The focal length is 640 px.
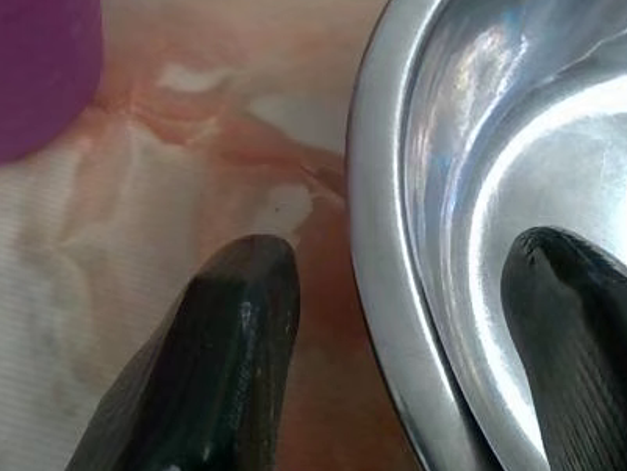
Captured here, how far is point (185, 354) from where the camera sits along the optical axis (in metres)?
0.068

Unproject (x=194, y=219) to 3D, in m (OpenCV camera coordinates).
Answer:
(-0.024, -0.003, 0.133)

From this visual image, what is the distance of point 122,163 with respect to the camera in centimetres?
13.7

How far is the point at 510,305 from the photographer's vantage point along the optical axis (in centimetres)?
9.7

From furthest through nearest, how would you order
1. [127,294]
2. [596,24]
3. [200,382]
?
[596,24]
[127,294]
[200,382]

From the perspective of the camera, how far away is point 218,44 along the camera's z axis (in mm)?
155

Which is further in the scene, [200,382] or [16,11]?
[16,11]

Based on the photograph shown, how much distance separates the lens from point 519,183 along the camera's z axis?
149 millimetres

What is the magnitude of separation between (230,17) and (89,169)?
0.054 meters

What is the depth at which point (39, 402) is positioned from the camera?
11.4 centimetres

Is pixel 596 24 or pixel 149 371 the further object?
pixel 596 24

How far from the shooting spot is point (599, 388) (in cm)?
6.8

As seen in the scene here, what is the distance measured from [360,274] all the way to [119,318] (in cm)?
5.4

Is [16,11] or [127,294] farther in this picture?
[127,294]

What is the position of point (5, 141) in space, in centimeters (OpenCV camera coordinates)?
(-6.1, -1.9, 13.0)

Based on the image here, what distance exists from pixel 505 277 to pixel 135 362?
59 mm

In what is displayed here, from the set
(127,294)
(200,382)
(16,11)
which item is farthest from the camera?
(127,294)

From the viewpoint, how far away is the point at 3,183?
0.132 m

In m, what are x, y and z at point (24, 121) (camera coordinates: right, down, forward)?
(-0.057, -0.022, 0.127)

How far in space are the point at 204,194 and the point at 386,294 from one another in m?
0.061

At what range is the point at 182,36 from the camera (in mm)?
155

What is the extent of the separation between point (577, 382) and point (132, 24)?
0.130m

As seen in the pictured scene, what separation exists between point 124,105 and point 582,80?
11.2cm
